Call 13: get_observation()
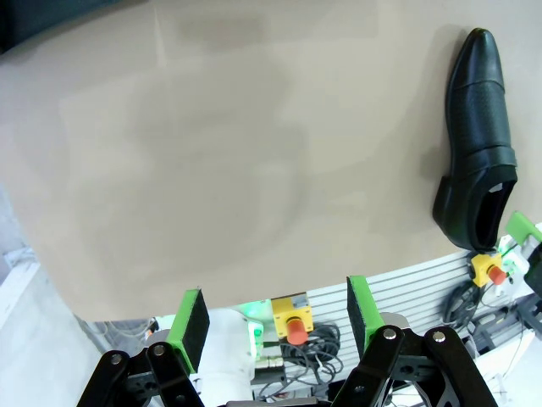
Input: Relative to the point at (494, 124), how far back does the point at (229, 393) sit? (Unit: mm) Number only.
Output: 163
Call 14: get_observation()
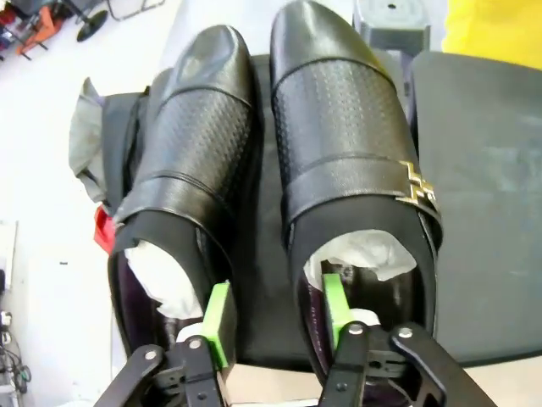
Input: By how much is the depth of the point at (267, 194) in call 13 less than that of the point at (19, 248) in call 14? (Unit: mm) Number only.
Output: 1269
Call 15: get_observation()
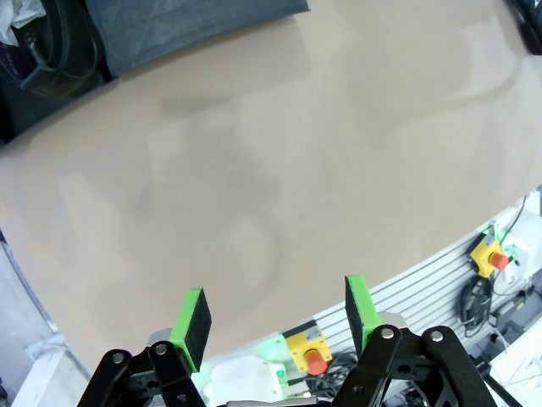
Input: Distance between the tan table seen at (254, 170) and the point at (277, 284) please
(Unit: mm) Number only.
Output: 160
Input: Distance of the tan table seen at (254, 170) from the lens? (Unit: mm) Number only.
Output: 371
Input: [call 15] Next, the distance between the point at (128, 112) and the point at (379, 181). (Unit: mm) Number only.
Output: 338
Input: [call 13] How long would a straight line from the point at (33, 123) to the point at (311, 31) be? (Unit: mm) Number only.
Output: 322
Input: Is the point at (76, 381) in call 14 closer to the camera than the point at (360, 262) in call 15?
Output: no
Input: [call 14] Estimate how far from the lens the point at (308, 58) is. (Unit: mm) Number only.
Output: 177
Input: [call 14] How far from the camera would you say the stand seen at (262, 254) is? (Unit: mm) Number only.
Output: 238
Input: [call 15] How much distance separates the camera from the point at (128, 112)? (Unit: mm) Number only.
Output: 323
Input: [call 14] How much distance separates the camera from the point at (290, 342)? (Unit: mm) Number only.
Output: 235
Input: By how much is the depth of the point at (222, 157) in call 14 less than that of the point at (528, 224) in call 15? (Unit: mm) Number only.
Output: 431
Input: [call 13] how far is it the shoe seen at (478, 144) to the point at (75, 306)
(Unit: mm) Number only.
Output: 591
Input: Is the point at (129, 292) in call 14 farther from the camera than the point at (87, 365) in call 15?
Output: no
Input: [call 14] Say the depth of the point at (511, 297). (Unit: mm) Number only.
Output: 192
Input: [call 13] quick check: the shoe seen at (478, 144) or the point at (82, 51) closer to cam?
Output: point at (82, 51)
